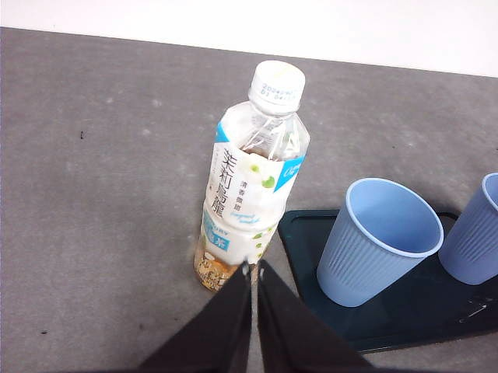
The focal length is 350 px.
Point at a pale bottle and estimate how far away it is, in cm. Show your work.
Location: (254, 186)
Edge pixels: (210, 170), (292, 184)
Span in pixels = √((292 − 210)² + (184 − 170)²) = 83 px
True span ≈ 6.0 cm
Distance = focal length × true span ÷ span in pixels = 350 × 6.0 ÷ 83 = 25.3 cm
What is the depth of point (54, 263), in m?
0.317
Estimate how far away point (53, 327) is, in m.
0.280
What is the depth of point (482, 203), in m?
0.350
